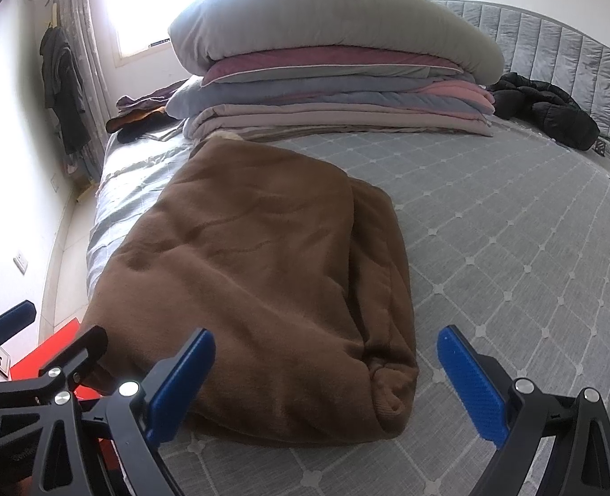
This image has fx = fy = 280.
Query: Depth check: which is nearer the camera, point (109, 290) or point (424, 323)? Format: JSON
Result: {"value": "point (109, 290)"}
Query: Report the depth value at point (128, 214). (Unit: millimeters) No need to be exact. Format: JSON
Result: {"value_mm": 441}
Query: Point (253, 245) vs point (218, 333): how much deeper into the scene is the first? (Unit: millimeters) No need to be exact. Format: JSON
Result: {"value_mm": 77}
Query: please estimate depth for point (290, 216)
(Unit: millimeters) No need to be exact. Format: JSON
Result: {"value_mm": 247}
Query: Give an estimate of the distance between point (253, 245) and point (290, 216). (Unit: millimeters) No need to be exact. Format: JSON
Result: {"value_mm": 43}
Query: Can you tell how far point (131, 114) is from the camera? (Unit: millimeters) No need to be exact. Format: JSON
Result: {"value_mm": 865}
